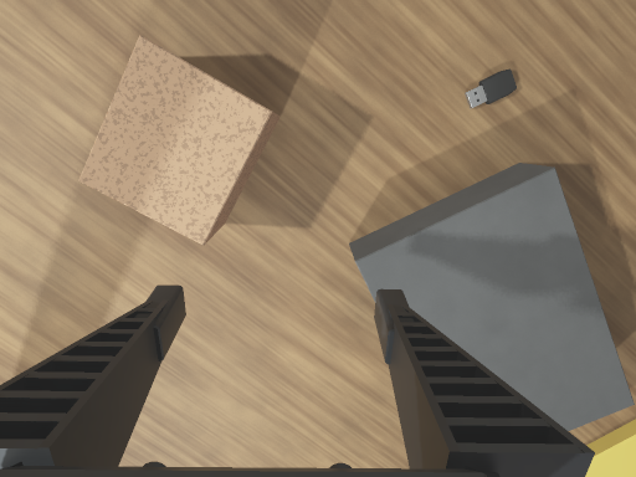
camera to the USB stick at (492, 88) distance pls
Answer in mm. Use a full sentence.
The camera is separated from the USB stick at (492, 88) by 288 mm.
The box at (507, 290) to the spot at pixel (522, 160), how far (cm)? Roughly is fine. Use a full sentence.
In the real scene, the box at (507, 290) and the spot at pixel (522, 160) are separated by 10 cm, point to point.
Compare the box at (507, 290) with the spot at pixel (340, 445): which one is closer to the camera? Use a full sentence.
The box at (507, 290) and the spot at pixel (340, 445) differ in depth, and the closer of them is the box at (507, 290).
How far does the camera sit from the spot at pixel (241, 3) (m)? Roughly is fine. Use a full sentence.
From where the picture was taken, the spot at pixel (241, 3) is about 0.28 m away.
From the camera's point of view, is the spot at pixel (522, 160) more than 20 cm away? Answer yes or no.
Yes
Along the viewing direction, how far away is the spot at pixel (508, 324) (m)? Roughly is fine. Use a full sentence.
From where the picture was taken, the spot at pixel (508, 324) is about 0.29 m away.
